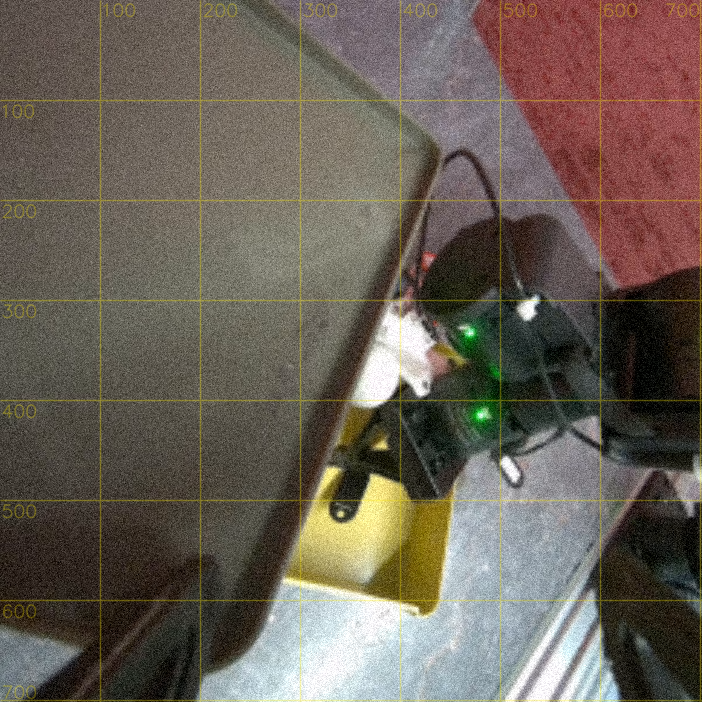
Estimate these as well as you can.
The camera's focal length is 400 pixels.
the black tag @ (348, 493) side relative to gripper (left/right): left
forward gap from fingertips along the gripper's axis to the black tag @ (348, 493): 17.6 cm
